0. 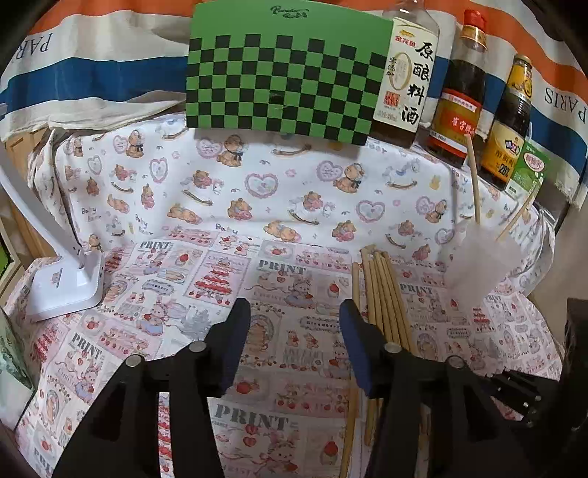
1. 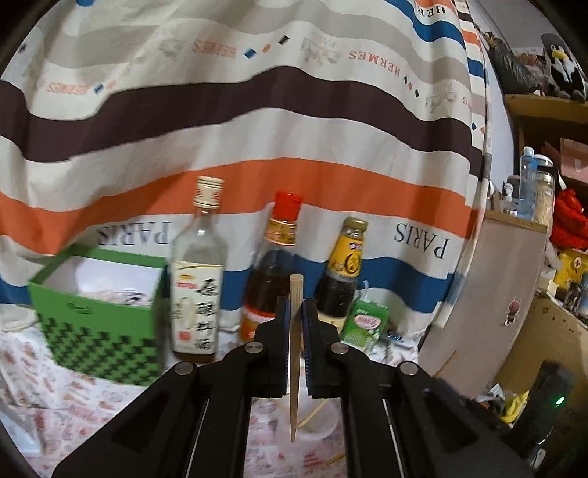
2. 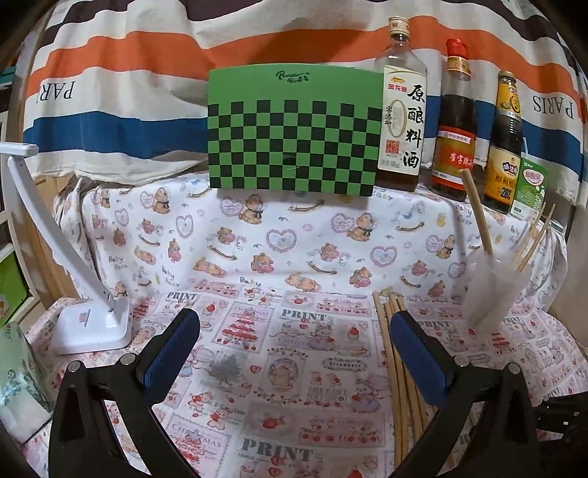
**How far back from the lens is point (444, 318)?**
I'd estimate 9.8 in.

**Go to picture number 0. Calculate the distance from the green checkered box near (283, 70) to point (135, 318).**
Straight line: 10.2 in.

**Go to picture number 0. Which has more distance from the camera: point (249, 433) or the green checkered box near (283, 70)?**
The green checkered box near (283, 70) is deeper.

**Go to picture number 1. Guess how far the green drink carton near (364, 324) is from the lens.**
Depth: 14.5 in.

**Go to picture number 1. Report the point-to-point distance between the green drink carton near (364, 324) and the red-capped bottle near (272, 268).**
~8.0 in

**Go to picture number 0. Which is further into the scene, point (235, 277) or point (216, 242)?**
Point (216, 242) is the farther one.

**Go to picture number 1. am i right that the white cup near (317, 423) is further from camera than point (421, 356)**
no

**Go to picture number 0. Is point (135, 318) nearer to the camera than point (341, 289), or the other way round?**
That would be point (135, 318).

